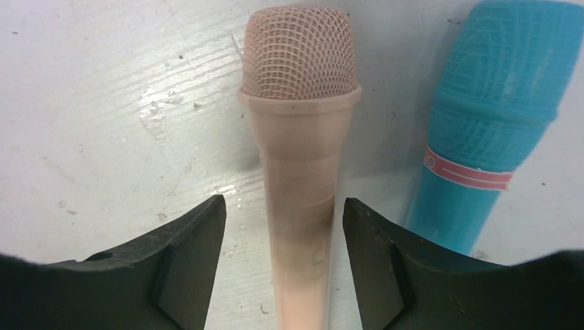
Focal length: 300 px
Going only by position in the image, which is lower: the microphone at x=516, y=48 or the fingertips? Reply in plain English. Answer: In the image, the fingertips appear lower than the microphone at x=516, y=48.
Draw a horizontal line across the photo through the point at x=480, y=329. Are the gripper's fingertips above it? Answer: Yes.
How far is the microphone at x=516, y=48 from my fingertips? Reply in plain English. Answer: The fingertips are 0.110 m from the microphone at x=516, y=48.
